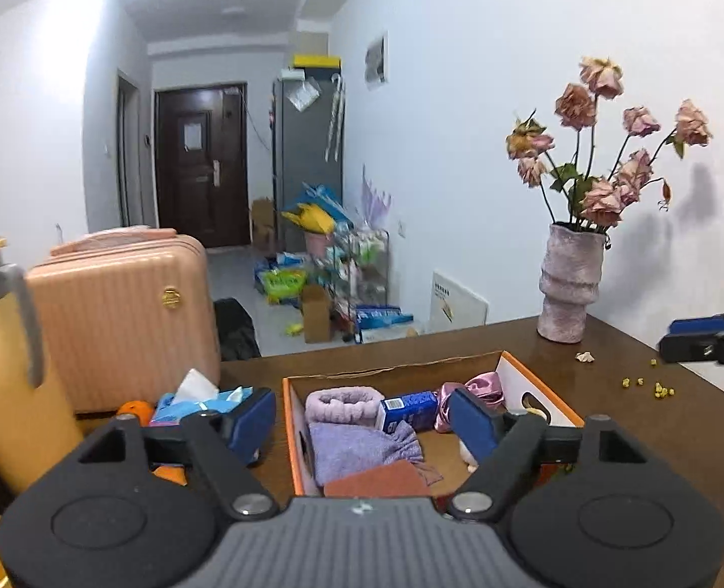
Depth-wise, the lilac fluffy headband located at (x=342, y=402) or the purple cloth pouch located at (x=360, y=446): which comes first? The purple cloth pouch is the nearer one.
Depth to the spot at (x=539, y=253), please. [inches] 41.9 in or so.
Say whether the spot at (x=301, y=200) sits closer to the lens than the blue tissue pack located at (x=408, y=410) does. nope
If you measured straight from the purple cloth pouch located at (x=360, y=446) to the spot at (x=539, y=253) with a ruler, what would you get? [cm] Somewhere around 91.3 cm.
